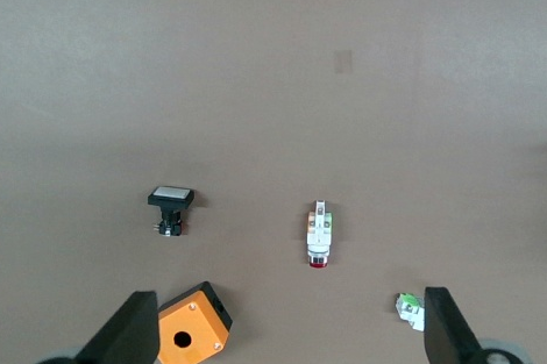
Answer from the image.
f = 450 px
How far off are the gripper fingertips from the red button at (318,265) (inches)? Answer: 17.1 inches
